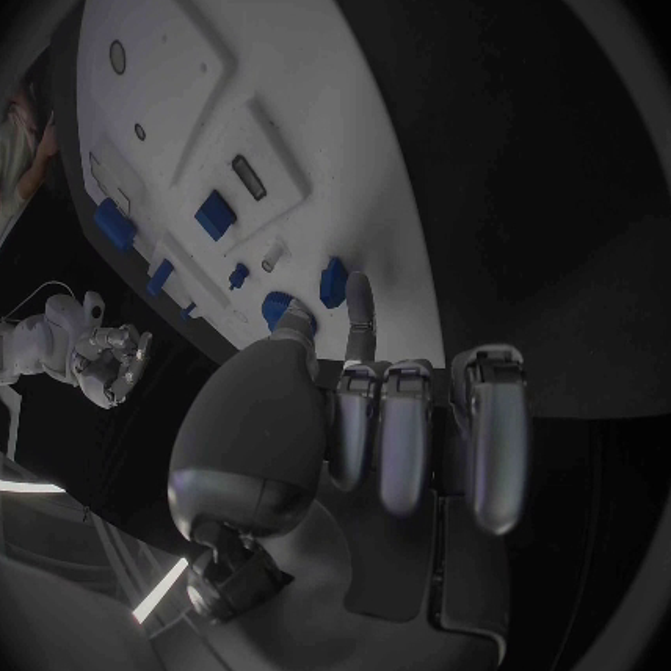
nearer of pixel column 311, row 135 and pixel column 342, row 257 = Pixel column 311, row 135.
nearer of pixel column 485, row 149 and pixel column 427, row 326 = Pixel column 485, row 149.
nearer of pixel column 325, row 353 and pixel column 254, row 154 = Pixel column 254, row 154.
lens-to-pixel column 457, row 137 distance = 6.8 centimeters.
real distance pixel column 427, row 326 to pixel column 485, row 149 = 10.7 centimeters.
